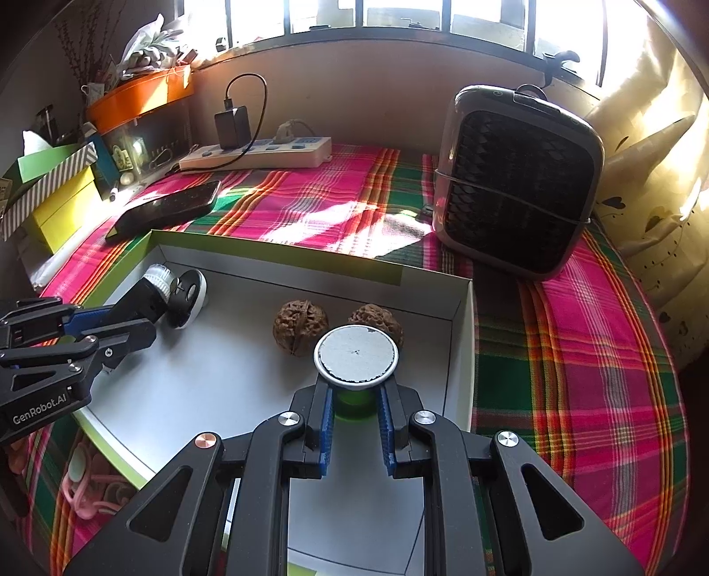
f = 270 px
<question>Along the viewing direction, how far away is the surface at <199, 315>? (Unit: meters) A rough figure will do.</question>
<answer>The camera is 0.16 meters from the surface at <199, 315>.</answer>
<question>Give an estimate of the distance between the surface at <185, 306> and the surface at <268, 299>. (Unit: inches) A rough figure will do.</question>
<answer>roughly 2 inches</answer>
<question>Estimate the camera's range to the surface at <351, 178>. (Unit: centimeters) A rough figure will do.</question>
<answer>About 30 centimeters.</answer>
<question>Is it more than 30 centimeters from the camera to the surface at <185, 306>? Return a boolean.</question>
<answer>false</answer>
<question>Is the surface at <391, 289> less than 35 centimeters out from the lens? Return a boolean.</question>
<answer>true</answer>
